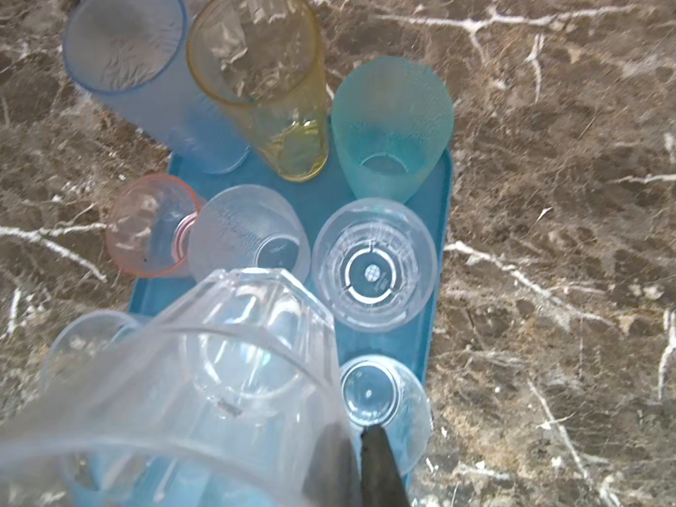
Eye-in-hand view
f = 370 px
Seen from the camera, point (519, 240) lies at a depth of 12.9 in.
Point (144, 139) appears at a camera distance of 15.1 in.
Checking point (574, 210) against point (179, 115), the farther from the camera turns out to be point (574, 210).
The distance between the lens and point (506, 367) is 12.4 in.
Straight-line distance, point (574, 210) to point (524, 19): 7.6 in.
